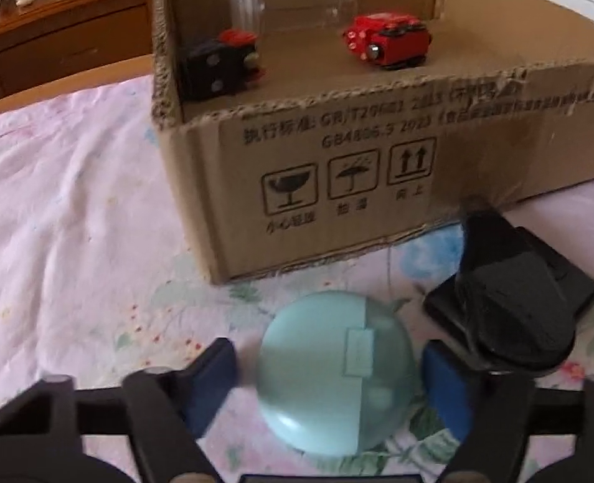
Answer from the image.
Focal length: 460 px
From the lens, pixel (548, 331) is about 14.0 cm away.
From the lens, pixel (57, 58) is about 89.4 cm away.
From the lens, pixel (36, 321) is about 17.8 cm away.
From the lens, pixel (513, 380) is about 8.9 cm away.
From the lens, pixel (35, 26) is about 81.3 cm away.
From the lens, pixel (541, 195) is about 22.1 cm away.
